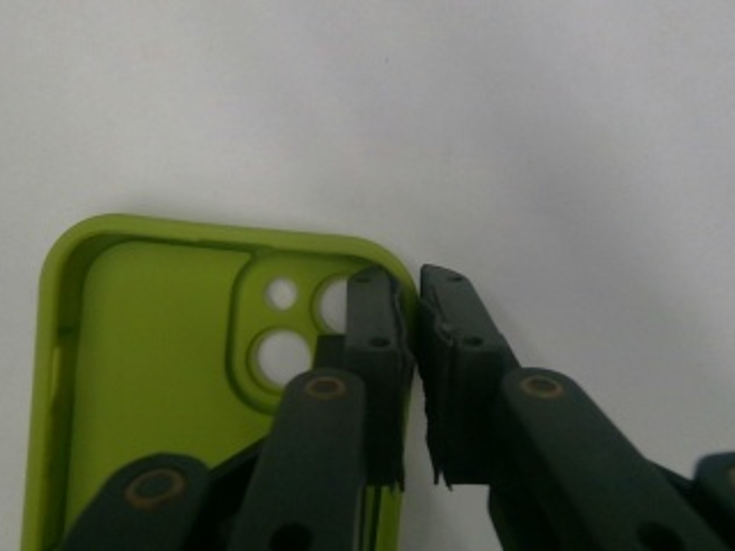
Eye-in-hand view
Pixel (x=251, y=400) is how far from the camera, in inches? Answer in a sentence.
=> The camera sees pixel (x=251, y=400) at a depth of 4.3 in.
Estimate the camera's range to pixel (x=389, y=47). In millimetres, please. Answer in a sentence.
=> The camera is separated from pixel (x=389, y=47) by 112 mm.
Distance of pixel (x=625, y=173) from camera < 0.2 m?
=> yes
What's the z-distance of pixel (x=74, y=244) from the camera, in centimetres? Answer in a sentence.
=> Pixel (x=74, y=244) lies at roughly 10.0 cm from the camera.
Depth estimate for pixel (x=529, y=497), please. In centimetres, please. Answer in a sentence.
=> Relative to the camera, pixel (x=529, y=497) sits at a depth of 6.1 cm.
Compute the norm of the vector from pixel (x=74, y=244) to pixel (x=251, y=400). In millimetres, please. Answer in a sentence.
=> Pixel (x=251, y=400) lies at a distance from pixel (x=74, y=244) of about 49 mm.
